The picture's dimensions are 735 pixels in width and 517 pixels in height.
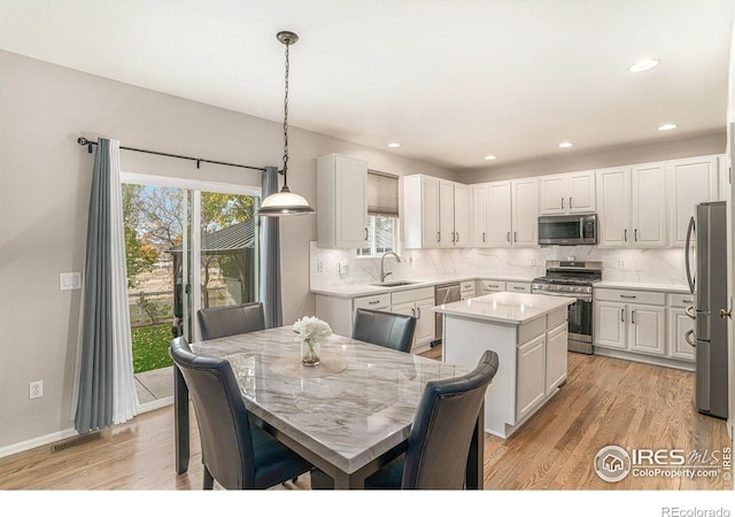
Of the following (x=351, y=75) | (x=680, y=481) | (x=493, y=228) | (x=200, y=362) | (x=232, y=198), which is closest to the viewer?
(x=200, y=362)

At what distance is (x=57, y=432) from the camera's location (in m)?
2.68

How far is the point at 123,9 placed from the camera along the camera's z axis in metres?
2.05

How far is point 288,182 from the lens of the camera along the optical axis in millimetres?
4062

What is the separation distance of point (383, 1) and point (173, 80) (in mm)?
1805

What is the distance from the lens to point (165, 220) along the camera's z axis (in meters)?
3.27

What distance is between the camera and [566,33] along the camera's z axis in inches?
90.7

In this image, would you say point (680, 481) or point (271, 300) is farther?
point (271, 300)

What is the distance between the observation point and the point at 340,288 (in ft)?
14.3

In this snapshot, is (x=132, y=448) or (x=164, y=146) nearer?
(x=132, y=448)

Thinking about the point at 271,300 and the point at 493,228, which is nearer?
the point at 271,300

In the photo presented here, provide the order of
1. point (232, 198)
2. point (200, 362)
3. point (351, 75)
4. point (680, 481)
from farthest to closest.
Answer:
point (232, 198) → point (351, 75) → point (680, 481) → point (200, 362)

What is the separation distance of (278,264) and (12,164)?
80.5 inches

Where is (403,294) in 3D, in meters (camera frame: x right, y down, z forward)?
(0.43, 0.43, 4.52)

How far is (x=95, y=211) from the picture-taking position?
270 centimetres

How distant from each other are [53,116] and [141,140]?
0.55 metres

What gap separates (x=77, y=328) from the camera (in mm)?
2736

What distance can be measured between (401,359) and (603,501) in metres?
1.02

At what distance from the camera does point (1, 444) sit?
2469mm

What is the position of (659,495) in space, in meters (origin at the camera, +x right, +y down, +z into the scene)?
(1.04, 0.84, 1.36)

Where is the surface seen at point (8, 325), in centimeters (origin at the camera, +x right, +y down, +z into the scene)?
(-232, 44, 248)

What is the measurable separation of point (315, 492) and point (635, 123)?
459 cm

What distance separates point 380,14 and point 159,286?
2.70 metres
